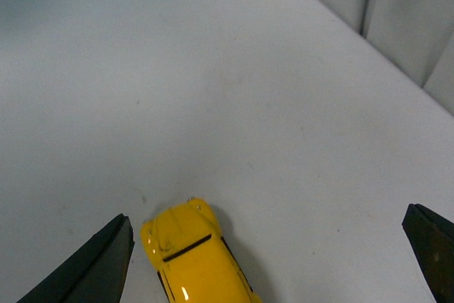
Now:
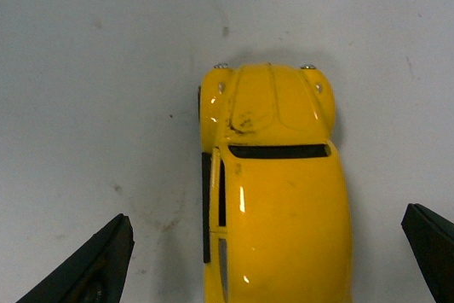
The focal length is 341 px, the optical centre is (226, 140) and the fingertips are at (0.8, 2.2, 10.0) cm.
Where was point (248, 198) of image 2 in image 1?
[179, 279]
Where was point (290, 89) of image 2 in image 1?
[183, 215]
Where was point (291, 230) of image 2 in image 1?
[205, 283]
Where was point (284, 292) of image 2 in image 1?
out of view
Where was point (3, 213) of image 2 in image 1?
out of view
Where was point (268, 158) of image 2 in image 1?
[182, 256]
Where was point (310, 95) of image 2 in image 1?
[195, 213]
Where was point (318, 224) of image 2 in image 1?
[216, 274]
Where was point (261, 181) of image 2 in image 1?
[182, 268]
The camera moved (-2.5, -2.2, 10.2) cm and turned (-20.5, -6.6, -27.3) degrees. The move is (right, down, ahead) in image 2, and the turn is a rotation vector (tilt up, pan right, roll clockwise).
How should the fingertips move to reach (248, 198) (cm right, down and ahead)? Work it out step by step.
Match in image 1: (179, 279)
Lens distortion: small
Without the rotation = (179, 279) rotated by (20.5, 6.6, 27.3) degrees = (193, 128)
Parallax in y = 128 − 198 = -70 px
Pixels from centre = 128 − 140 = -12 px
Depth = (focal length × move down − pixels from centre × move ahead) / parallax = (341 × (-2.2) − (-12) × 10.2) / (-70) = (-750.2 − (-122.4)) / (-70) = -627.8 / (-70) = 9.0 cm
Right of the camera = (x − centre x) × depth / focal length = (248 − 226) × 9.0 / 341 = 0.6 cm
Down from the camera = (y − centre y) × depth / focal length = (198 − 140) × 9.0 / 341 = 1.5 cm
Offset = (right, down, depth) − fingertips = (0.6, 1.5, 9.0) − (0.8, 2.2, 10.0) = (-0.2, -0.7, -1.0) cm
Between the fingers? maybe
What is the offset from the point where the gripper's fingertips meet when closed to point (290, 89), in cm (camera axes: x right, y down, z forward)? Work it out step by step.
Match in image 1: (183, 215)
Lens distortion: small
Without the rotation = (183, 215) rotated by (20.5, 6.6, 27.3) degrees = (221, 77)
Parallax in x = 221 − 290 = -69 px
Pixels from centre = 221 − 226 = -5 px
Depth = (focal length × move right − pixels from centre × move ahead) / parallax = (341 × (-2.5) − (-5) × 10.2) / (-69) = (-852.5 − (-51)) / (-69) = -801.5 / (-69) = 11.6 cm
Right of the camera = (x − centre x) × depth / focal length = (290 − 226) × 11.6 / 341 = 2.2 cm
Down from the camera = (y − centre y) × depth / focal length = (89 − 140) × 11.6 / 341 = -1.7 cm
Offset = (right, down, depth) − fingertips = (2.2, -1.7, 11.6) − (0.8, 2.2, 10.0) = (1.4, -3.9, 1.6) cm
Between the fingers? no
